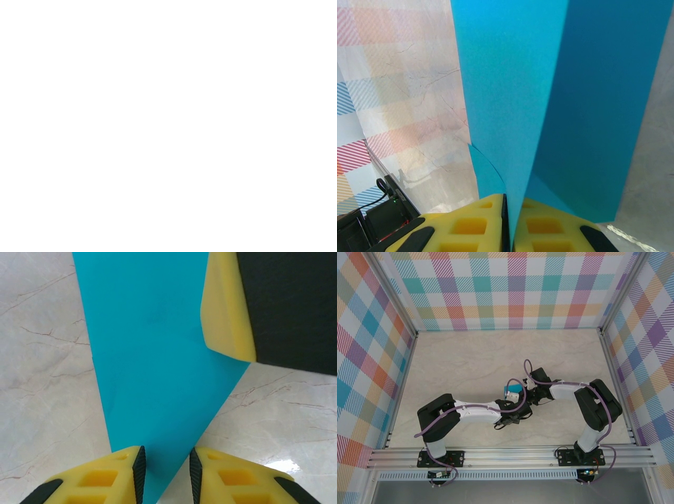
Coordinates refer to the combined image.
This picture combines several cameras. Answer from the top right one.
Operator: What distance separates the teal sheet located at x=510, y=94 from the camera (centimeters)?
Robot: 9.0
Operator: how far between the teal sheet located at x=510, y=94 and pixel x=542, y=159
Measure in centimeters.
Robot: 3.1
Operator: From where this photo was taken, how far away is pixel x=542, y=159 (centimeters)?
Robot: 8.6
